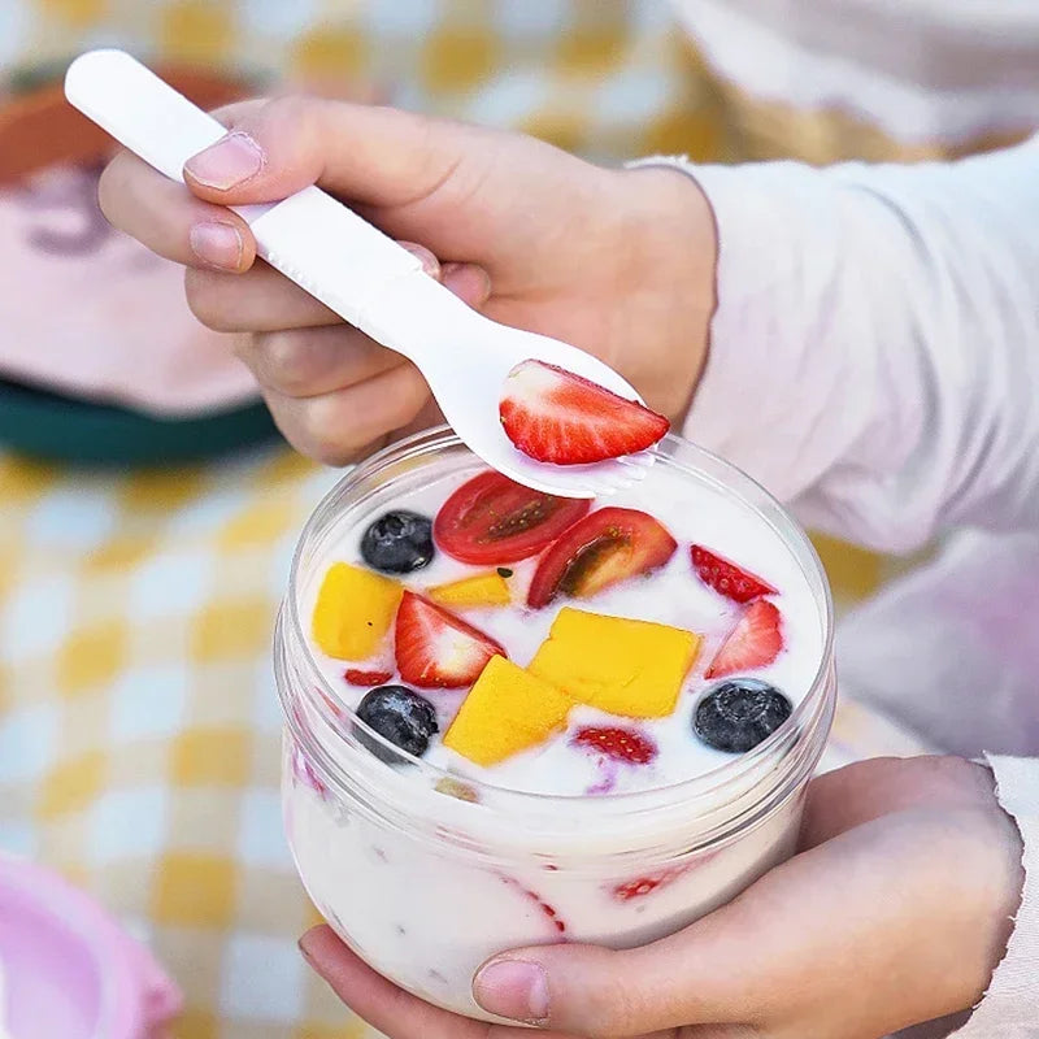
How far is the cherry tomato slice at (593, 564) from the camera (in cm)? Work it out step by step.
Edge pixels: (527, 599), (675, 541)
Actual size ≈ 3.0 cm
Size in the image = sqrt((675 - 527)^2 + (599 - 541)^2) = 159 px
Focal length ≈ 2830 px
Depth = focal length * actual size / size in the image = 2830 * 3.0 / 159 = 53.4 cm
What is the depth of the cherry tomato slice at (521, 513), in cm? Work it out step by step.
Edge pixels: (436, 516), (584, 516)
Actual size ≈ 2.8 cm
Size in the image = 584 - 436 = 148 px
Depth = focal length * actual size / size in the image = 2830 * 2.8 / 148 = 53.5 cm
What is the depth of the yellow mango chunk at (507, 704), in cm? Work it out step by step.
Edge pixels: (537, 677), (480, 766)
Actual size ≈ 1.8 cm
Size in the image = sqrt((537 - 480)^2 + (766 - 677)^2) = 106 px
Depth = focal length * actual size / size in the image = 2830 * 1.8 / 106 = 48.1 cm
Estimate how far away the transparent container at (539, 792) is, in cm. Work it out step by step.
Edge pixels: (450, 431), (454, 1012)
Actual size ≈ 10.2 cm
Size in the image = sqrt((454 - 450)^2 + (1012 - 431)^2) = 581 px
Depth = focal length * actual size / size in the image = 2830 * 10.2 / 581 = 49.7 cm
